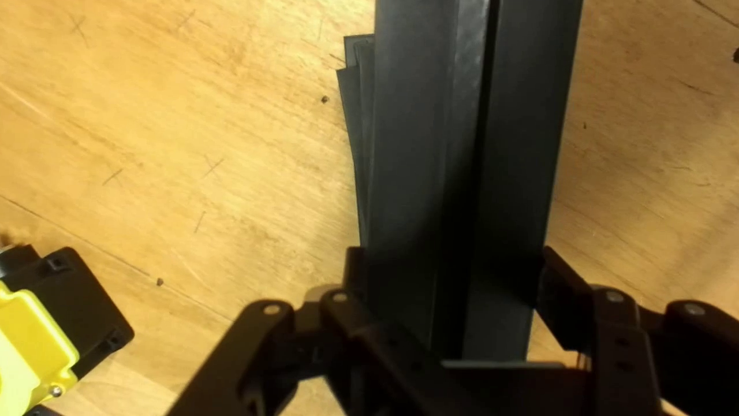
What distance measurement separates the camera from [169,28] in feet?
0.795

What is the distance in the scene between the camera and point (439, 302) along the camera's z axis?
0.156 m

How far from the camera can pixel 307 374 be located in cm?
11.7

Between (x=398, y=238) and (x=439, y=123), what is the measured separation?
41 millimetres

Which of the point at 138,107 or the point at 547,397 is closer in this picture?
the point at 547,397

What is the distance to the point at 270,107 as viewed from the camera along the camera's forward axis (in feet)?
0.818

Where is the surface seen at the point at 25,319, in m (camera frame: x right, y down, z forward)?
(-0.196, 0.062, 0.241)

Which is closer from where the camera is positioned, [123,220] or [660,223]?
[660,223]

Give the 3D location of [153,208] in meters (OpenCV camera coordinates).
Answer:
(-0.140, -0.001, 0.274)

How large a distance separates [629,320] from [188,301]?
26.5 centimetres

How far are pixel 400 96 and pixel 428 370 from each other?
0.273 ft

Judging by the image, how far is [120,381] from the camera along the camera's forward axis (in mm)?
314

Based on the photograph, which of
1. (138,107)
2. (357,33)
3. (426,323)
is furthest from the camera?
(138,107)

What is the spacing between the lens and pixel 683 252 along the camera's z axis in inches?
9.85

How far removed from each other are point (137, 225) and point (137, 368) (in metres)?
0.112

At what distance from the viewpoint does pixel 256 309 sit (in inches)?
4.47

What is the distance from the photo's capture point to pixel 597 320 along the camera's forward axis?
0.105 m

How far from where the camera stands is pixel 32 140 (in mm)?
268

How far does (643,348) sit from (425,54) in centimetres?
9.6

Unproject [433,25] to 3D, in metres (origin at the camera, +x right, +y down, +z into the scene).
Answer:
(0.019, -0.056, 0.127)

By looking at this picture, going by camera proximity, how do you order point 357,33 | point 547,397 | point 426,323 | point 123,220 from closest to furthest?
point 547,397 → point 426,323 → point 357,33 → point 123,220

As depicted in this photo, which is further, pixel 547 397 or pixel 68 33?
pixel 68 33

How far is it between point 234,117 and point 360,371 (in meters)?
0.197
